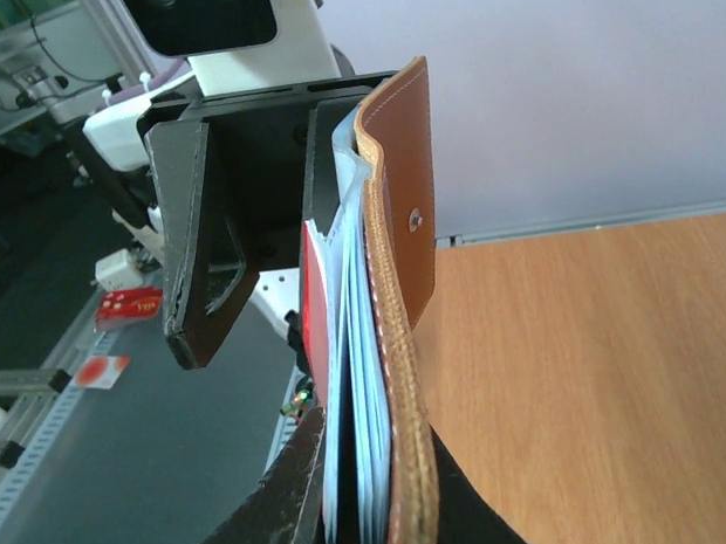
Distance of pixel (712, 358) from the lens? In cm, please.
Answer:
45.7 cm.
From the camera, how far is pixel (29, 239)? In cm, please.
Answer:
323.5 cm.
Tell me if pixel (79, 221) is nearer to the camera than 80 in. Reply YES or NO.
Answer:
NO.
